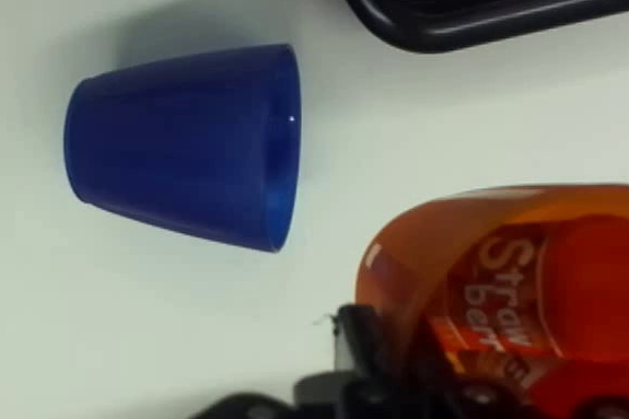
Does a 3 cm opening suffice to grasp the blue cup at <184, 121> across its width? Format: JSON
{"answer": false}
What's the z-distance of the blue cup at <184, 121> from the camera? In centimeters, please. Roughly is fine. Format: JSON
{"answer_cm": 28}
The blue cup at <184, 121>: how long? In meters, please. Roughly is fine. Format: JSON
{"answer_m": 0.10}
